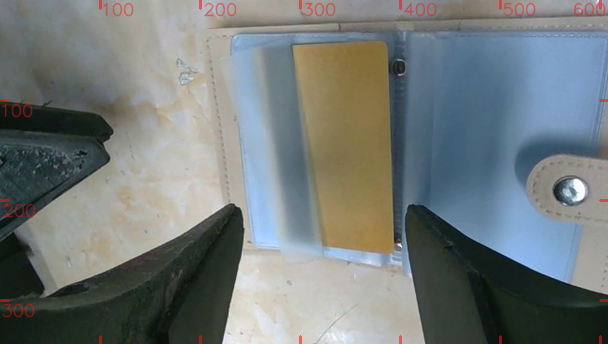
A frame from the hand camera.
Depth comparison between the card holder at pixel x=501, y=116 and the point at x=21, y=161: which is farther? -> point at x=21, y=161
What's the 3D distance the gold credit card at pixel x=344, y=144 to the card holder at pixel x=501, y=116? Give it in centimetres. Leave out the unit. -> 5.8
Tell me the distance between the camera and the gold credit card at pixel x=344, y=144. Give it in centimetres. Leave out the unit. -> 15.8
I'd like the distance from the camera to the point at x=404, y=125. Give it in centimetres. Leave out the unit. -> 15.2
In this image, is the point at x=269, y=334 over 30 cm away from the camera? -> No.
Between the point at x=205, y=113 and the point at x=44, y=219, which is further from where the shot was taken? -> point at x=44, y=219
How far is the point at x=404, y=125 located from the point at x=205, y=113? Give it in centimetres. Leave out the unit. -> 9.2
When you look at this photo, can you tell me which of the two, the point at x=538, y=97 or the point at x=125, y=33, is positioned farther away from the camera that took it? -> point at x=125, y=33
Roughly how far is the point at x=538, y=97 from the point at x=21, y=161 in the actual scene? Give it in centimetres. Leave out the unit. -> 19.4
